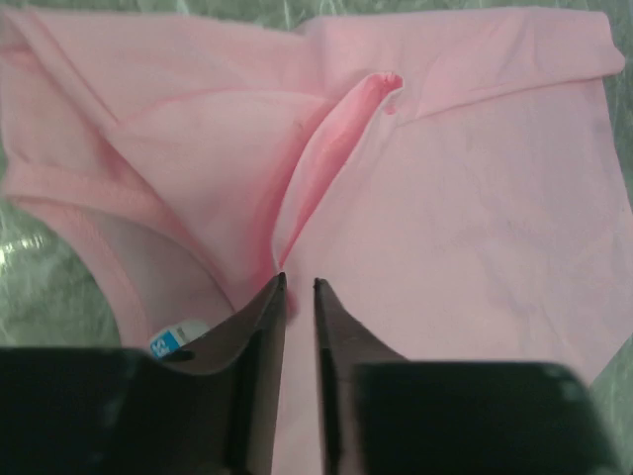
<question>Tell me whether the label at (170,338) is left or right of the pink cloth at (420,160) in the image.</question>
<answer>left</answer>
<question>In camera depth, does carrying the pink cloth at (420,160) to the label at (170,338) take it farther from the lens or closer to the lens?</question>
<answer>closer</answer>
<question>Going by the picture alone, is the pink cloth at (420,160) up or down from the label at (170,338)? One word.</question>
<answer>up</answer>
